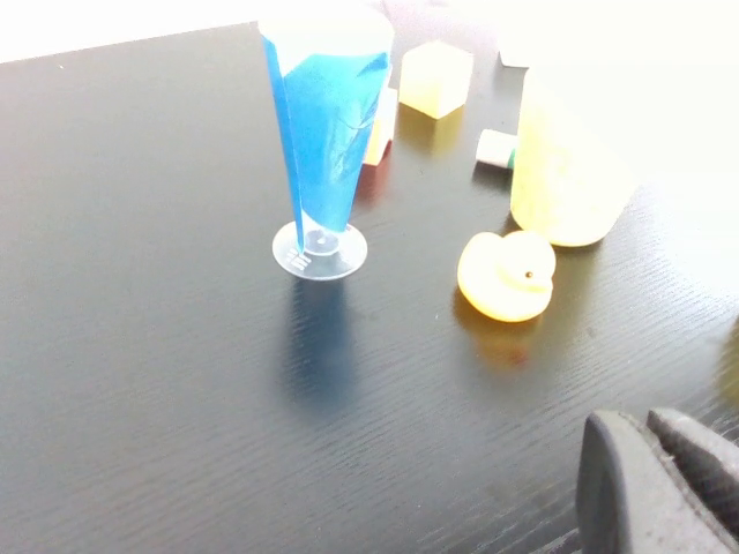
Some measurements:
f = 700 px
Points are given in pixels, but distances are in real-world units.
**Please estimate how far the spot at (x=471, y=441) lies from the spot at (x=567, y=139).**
6.6 in

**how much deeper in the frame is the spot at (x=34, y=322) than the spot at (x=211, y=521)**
2.8 in

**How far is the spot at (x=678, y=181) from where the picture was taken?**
19.3 in

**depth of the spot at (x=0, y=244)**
15.1 in

